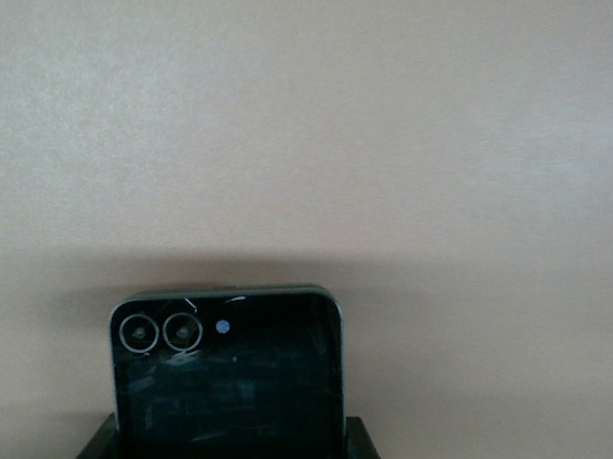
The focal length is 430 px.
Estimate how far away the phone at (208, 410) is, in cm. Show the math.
Actual span ≈ 7.0 cm
Endpoints: (117, 413), (343, 406)
Span in pixels = sqrt((343 - 117)^2 + (413 - 406)^2) = 226 px
Depth = focal length * actual span / span in pixels = 430 * 7.0 / 226 = 13.3 cm
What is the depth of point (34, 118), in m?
0.150
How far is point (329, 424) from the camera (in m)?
0.134
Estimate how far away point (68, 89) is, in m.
0.150
